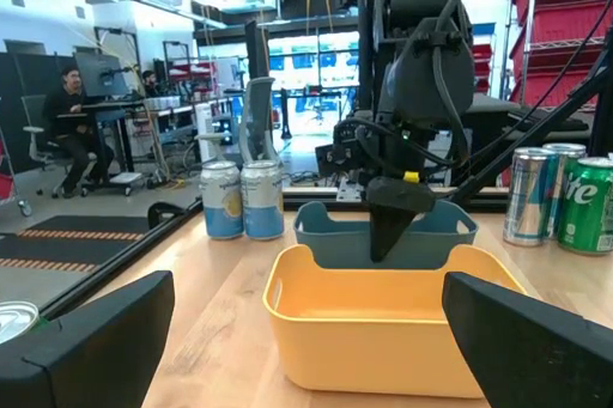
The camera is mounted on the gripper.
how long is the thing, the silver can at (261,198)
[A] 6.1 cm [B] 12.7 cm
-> B
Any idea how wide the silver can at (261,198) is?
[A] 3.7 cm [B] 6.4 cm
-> B
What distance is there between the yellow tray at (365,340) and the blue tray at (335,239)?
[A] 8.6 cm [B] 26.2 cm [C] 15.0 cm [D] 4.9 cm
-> C
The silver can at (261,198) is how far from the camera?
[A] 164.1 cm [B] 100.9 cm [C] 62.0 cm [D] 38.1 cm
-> C
